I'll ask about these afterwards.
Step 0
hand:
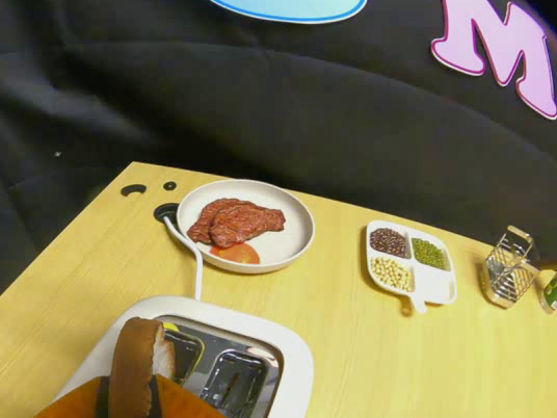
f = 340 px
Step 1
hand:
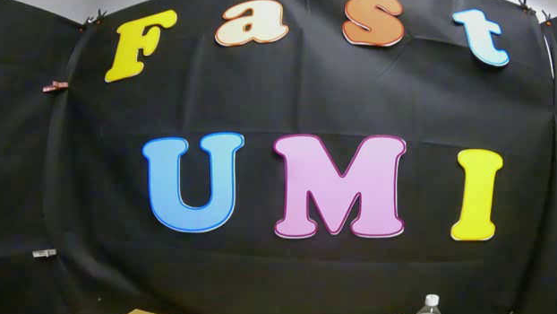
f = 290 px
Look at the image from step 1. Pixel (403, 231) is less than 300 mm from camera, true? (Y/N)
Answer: N
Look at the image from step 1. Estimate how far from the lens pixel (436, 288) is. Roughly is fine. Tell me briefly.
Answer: 678 mm.
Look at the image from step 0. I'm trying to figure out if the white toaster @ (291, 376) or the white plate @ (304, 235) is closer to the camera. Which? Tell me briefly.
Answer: Closer: the white toaster
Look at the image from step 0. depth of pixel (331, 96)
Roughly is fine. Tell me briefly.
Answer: The camera is 547 mm from pixel (331, 96).
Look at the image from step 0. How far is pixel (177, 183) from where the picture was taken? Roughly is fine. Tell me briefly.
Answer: Roughly 598 mm from the viewpoint.
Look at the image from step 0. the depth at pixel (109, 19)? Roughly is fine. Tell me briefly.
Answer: 468 mm.
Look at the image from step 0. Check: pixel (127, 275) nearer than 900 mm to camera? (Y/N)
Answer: Y
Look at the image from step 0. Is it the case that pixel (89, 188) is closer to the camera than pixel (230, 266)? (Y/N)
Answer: N
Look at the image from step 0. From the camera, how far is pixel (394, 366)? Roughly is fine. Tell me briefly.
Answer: 356 mm from the camera.
